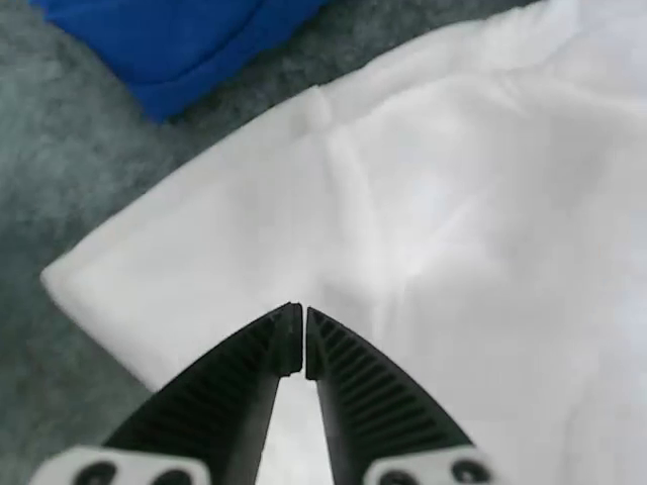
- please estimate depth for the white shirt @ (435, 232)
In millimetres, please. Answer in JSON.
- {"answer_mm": 149}
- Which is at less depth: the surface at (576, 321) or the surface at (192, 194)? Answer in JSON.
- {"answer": "surface at (192, 194)"}
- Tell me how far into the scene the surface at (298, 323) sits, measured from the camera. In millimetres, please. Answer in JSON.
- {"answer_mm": 124}
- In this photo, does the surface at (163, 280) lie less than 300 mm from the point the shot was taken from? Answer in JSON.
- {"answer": true}
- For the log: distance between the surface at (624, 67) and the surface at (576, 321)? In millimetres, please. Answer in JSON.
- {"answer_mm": 85}
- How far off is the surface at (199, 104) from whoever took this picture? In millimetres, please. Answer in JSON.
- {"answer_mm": 131}
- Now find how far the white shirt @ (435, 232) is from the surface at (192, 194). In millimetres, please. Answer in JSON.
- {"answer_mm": 78}
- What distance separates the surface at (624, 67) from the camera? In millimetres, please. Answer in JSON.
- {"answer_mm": 134}
